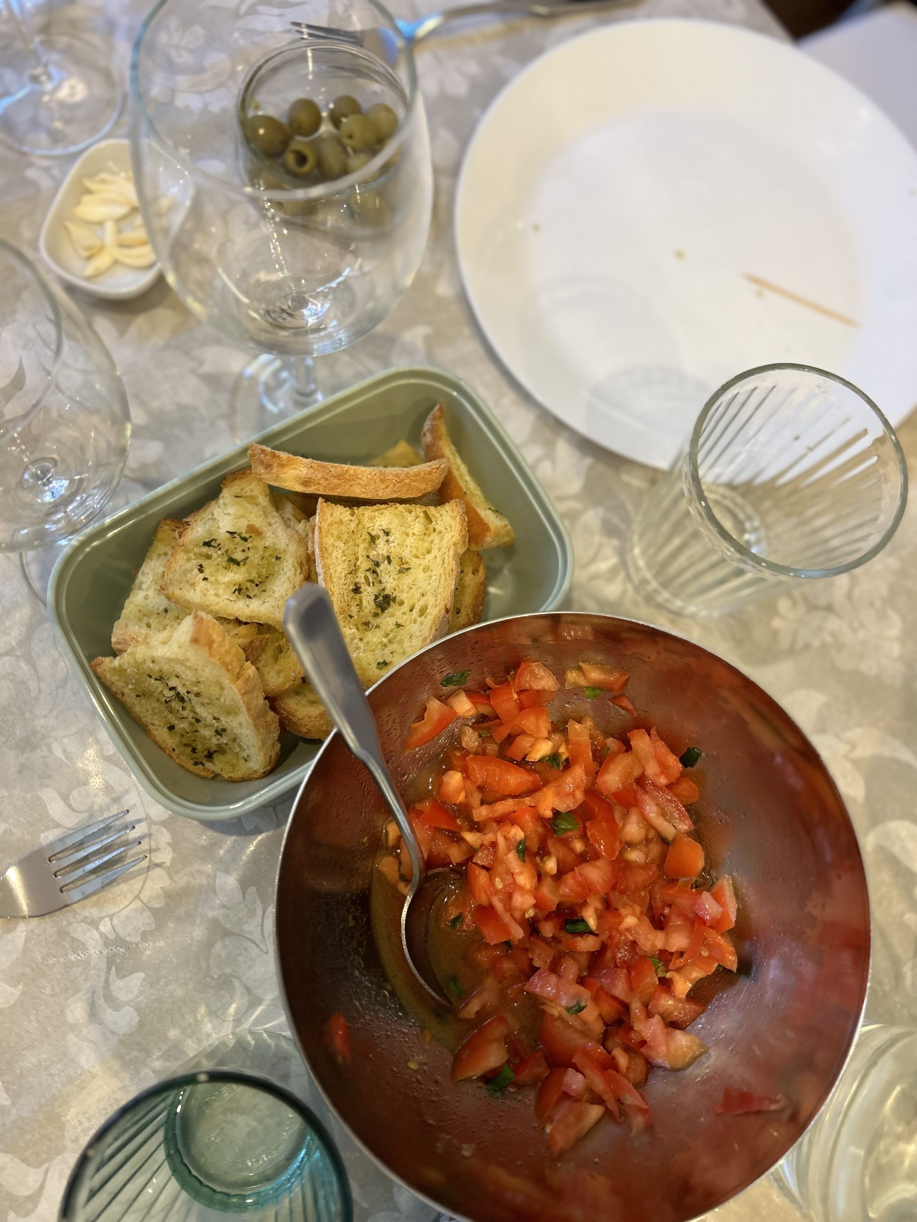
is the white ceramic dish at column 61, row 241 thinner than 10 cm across Yes
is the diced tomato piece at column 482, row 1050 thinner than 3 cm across Yes
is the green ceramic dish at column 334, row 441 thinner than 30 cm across Yes
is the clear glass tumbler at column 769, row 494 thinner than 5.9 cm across No
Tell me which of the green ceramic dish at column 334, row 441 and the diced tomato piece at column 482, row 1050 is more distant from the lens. green ceramic dish
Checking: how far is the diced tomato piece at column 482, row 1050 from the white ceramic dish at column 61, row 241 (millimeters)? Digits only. 412
